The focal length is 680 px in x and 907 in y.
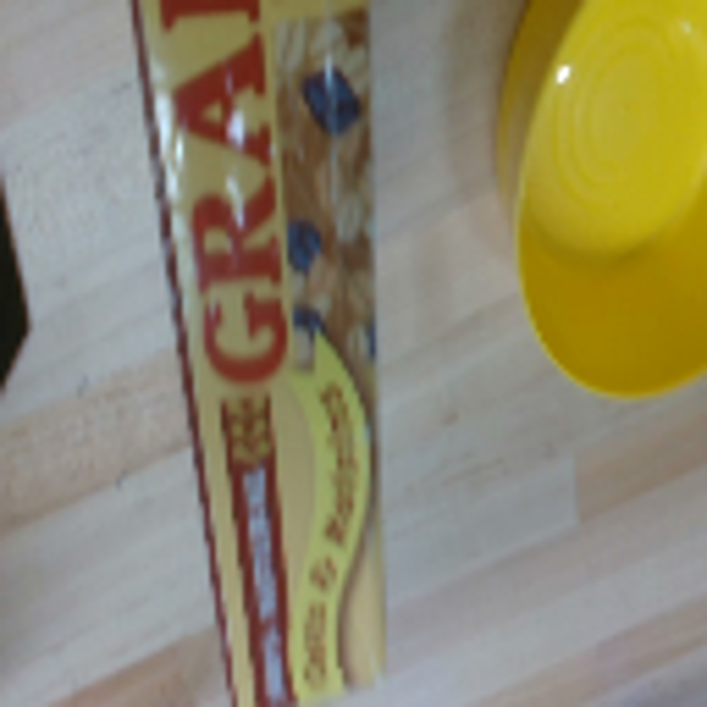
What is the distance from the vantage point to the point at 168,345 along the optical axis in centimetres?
25.2

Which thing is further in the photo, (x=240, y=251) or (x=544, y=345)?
(x=544, y=345)

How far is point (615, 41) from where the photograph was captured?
241mm

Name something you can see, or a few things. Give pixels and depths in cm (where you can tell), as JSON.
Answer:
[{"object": "nutrition bar", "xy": [289, 345]}, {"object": "yellow bowl", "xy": [621, 196], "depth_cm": 26.6}]

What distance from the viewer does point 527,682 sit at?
38.2 centimetres

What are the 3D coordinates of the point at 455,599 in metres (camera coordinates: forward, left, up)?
(0.342, -0.051, -0.093)

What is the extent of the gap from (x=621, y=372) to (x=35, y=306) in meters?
0.208

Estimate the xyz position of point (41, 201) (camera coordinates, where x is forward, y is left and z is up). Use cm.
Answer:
(22.3, 10.1, 3.6)

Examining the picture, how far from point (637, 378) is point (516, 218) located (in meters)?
0.077

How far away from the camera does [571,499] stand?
0.331 m

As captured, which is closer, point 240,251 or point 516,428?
point 240,251

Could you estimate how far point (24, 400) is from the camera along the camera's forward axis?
0.816 feet

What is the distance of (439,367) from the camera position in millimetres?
283

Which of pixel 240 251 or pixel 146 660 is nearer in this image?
pixel 240 251

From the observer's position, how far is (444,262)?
26.4 cm

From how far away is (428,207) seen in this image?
9.95 inches

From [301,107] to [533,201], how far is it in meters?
0.166

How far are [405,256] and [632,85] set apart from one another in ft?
0.306
